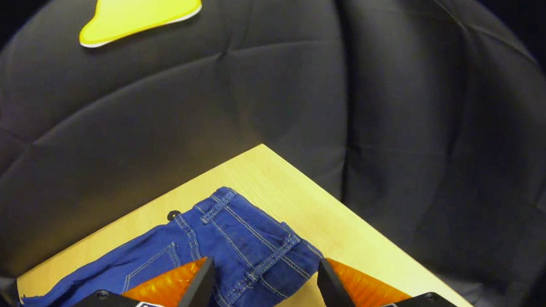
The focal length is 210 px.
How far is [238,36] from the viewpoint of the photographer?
0.977ft

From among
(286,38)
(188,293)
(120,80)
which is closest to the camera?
(188,293)

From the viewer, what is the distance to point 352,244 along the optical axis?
21.7cm

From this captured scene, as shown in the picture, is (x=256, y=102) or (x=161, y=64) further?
(x=256, y=102)

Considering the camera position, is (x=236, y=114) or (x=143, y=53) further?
(x=236, y=114)

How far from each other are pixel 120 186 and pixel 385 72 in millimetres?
607

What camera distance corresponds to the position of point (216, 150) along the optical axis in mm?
395

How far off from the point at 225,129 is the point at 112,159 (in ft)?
0.716

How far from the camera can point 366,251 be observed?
0.204 meters

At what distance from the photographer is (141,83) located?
0.251 meters

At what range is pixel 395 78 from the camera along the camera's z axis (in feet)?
1.243

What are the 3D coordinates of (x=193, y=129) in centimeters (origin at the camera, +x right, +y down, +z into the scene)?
(-14.0, -5.1, 34.7)

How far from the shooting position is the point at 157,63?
0.816ft

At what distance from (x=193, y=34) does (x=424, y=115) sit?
19.26 inches

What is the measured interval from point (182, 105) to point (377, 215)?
24.42 inches

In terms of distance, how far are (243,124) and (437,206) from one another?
1.802ft

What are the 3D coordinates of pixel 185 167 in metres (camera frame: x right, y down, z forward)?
(-0.169, 0.028, 0.372)

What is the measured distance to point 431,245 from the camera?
437mm

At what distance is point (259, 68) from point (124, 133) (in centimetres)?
26.7

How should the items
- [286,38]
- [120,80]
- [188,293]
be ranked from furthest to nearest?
[286,38], [120,80], [188,293]

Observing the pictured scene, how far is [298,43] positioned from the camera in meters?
0.364

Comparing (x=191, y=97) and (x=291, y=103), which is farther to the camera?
(x=291, y=103)

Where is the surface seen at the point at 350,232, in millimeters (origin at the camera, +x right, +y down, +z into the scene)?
(101, 111, 234)
